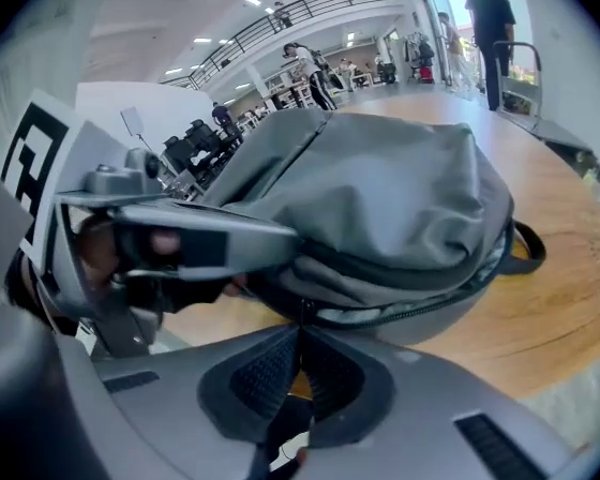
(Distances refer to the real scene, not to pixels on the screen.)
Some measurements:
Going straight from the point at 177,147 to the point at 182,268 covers 348.6 centimetres.
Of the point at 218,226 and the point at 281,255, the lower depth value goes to the point at 218,226.
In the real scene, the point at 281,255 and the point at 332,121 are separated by 26.3 centimetres, point to point.
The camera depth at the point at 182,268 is 6.6 centimetres.
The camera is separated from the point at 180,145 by 231.2 centimetres.
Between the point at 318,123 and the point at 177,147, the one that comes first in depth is the point at 318,123.
